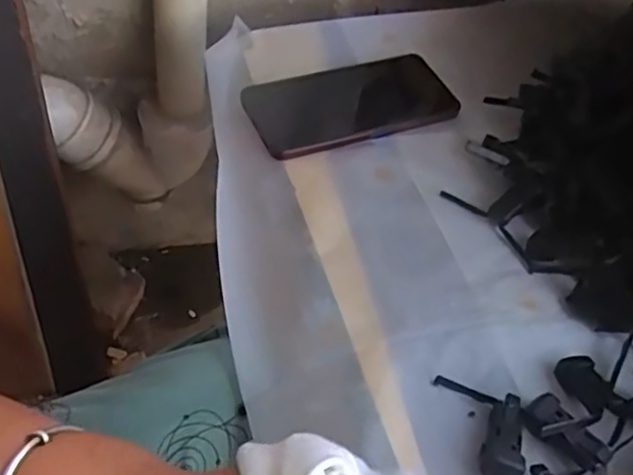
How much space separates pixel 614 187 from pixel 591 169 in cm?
2.1

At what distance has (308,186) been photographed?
0.477 metres

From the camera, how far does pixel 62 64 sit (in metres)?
0.681

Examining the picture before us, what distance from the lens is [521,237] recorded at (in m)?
0.462

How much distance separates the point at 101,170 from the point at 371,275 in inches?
15.78

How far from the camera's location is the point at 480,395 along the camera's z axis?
1.263 ft

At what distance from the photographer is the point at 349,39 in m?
0.587

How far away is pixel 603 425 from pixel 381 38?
0.369 meters

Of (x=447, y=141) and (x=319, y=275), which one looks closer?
(x=319, y=275)

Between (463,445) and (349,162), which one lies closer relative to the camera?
(463,445)

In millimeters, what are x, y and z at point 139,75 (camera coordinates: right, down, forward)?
(-188, -173, 709)

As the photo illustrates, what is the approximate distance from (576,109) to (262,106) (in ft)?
0.794

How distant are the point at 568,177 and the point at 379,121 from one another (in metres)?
0.146

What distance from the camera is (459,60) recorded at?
23.11 inches

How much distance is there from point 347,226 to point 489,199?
0.106m

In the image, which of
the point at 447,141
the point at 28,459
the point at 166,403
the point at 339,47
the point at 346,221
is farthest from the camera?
the point at 339,47

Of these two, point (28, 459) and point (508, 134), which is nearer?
point (28, 459)

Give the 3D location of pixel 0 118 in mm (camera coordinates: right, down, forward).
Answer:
(-295, -111, 621)

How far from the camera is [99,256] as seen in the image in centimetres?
89.2

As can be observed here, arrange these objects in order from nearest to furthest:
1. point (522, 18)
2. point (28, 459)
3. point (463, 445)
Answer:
point (28, 459), point (463, 445), point (522, 18)

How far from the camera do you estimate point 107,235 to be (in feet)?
3.011

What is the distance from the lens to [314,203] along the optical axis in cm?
46.9

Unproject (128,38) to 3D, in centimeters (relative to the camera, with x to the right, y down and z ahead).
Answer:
(-19.0, -20.1, 67.2)
